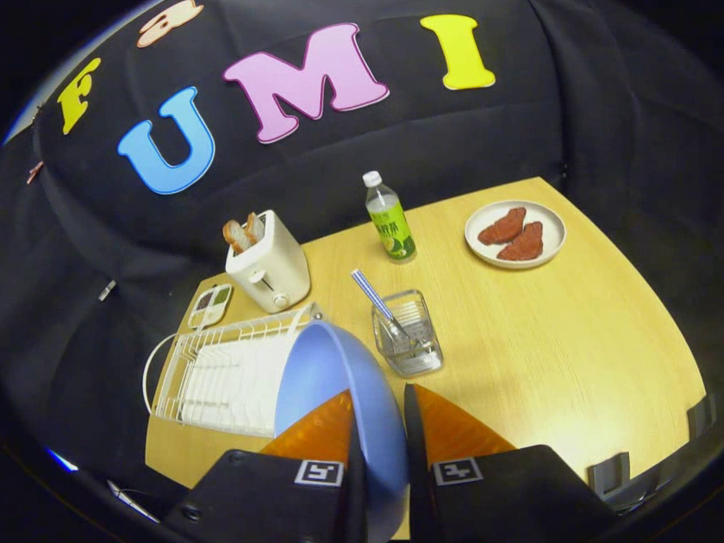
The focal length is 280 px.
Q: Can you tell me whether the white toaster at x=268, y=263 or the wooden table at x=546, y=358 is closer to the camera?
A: The wooden table
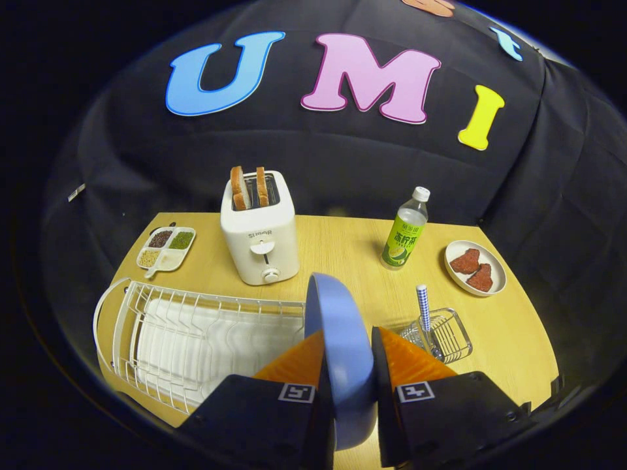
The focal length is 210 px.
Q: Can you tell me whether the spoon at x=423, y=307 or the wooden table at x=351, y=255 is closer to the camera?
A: The spoon
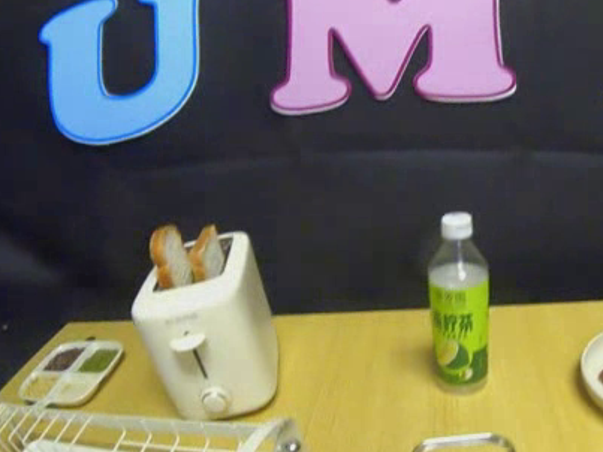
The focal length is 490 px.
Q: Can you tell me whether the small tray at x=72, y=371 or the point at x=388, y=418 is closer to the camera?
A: The point at x=388, y=418
